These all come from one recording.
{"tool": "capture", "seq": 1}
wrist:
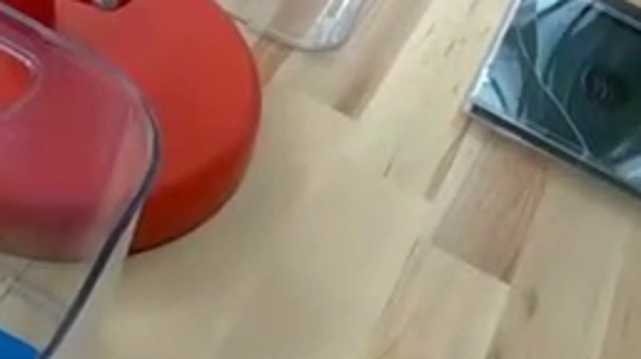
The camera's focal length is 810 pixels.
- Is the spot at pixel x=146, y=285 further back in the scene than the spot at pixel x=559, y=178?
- no
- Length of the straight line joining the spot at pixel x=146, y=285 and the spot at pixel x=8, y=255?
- approximately 4.9 centimeters
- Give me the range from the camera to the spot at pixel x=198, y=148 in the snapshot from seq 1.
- approximately 30.7 centimeters
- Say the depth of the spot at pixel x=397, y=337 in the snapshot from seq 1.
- approximately 30.7 centimeters
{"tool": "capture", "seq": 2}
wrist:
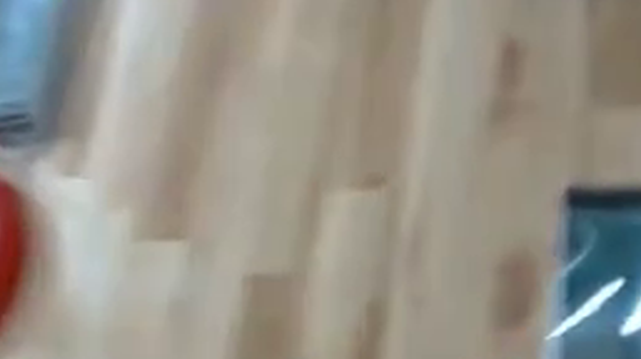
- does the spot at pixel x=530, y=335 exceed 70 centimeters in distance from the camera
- no
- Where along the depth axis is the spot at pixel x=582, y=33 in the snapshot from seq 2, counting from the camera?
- approximately 44.1 centimeters
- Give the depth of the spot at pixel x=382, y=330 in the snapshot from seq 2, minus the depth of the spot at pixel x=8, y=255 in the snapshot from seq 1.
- 12.6 centimeters
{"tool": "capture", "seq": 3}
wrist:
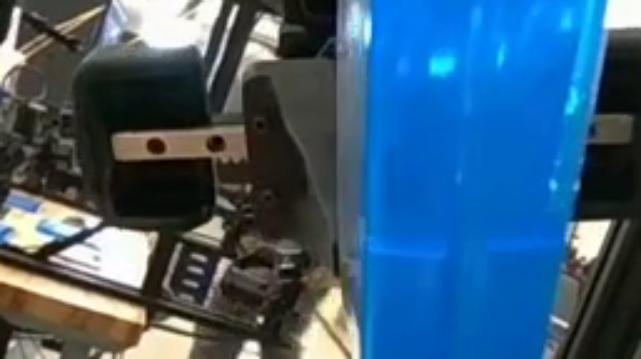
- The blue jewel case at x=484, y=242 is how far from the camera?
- approximately 5.7 centimeters
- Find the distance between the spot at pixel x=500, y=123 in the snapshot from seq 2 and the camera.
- approximately 43.7 centimeters
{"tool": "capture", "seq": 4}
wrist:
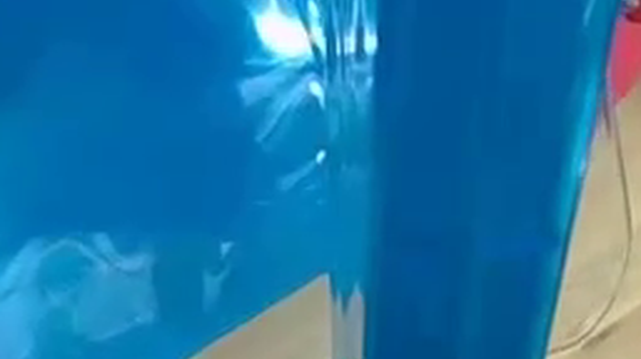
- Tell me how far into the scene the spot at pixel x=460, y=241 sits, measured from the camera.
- approximately 5.8 centimeters
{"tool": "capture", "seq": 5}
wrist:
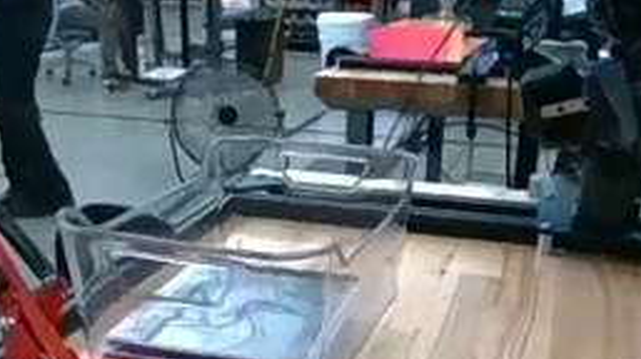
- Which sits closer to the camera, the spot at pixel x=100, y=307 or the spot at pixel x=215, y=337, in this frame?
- the spot at pixel x=215, y=337
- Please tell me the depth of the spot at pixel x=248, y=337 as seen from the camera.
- approximately 47.9 centimeters
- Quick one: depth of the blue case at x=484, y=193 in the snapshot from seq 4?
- approximately 5.7 centimeters
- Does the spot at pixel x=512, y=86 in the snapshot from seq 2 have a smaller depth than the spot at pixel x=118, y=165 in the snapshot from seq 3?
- no
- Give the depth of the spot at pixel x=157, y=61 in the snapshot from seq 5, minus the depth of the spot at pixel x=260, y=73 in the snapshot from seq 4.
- 473.8 centimeters
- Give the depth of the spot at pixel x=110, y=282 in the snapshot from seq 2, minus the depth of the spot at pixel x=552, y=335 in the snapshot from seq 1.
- 16.6 centimeters
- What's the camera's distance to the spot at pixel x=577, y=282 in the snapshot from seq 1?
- approximately 35.0 centimeters
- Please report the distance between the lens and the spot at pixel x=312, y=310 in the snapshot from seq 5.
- approximately 51.2 centimeters
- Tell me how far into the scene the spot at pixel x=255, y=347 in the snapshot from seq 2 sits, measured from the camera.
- approximately 43.5 centimeters
